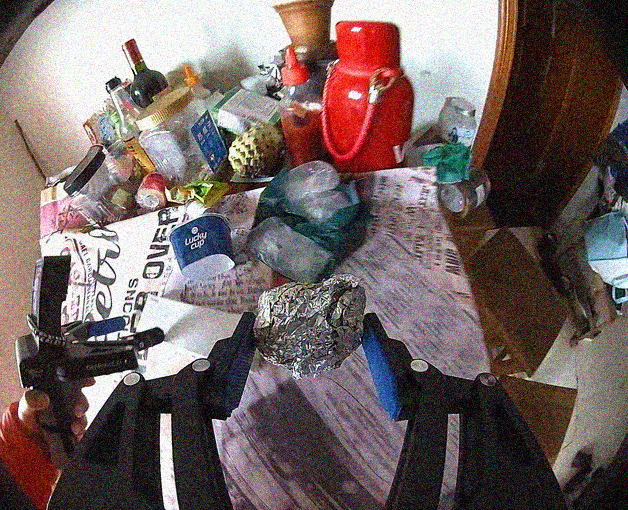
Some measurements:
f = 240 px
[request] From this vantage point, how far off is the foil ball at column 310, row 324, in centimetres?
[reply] 10.0
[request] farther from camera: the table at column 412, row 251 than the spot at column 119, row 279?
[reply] No.
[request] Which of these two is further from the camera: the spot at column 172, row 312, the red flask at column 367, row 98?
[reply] spot at column 172, row 312
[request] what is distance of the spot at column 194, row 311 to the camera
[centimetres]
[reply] 23.1
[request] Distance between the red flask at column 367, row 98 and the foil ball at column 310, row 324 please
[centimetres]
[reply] 20.5
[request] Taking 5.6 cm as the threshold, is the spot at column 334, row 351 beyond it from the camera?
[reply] Yes.
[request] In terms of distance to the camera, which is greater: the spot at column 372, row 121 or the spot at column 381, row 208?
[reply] spot at column 381, row 208
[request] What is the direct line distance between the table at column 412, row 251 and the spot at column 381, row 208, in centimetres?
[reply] 6.5
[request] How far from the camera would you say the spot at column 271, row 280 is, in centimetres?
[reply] 24.5
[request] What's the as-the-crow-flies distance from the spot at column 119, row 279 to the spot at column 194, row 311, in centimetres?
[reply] 17.6
